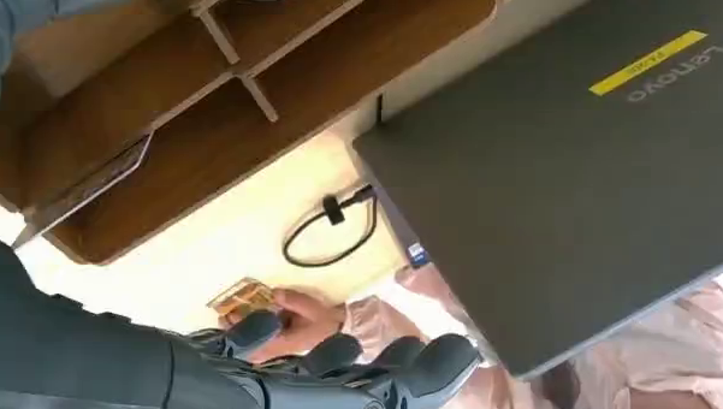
(1) Which of the surface at x=716, y=175 and the surface at x=297, y=256 is at the greater distance from the camera?
Solution: The surface at x=297, y=256
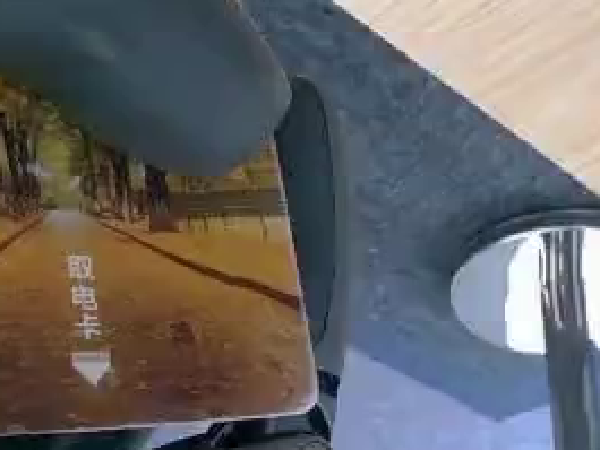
(2) Which of the surface at x=363, y=116 and the surface at x=580, y=396 is at the greater distance from the camera?
Solution: The surface at x=580, y=396
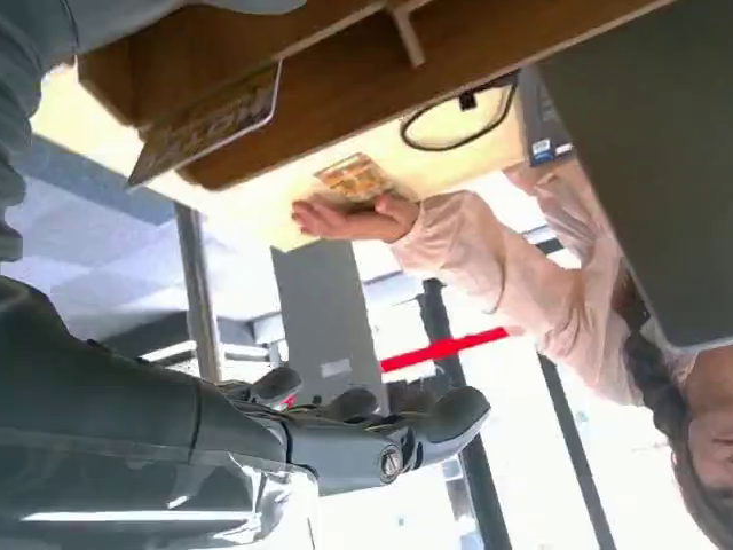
(3) Which of the surface at x=691, y=291 and the surface at x=108, y=214 is at the greater distance from the camera?
Solution: The surface at x=108, y=214
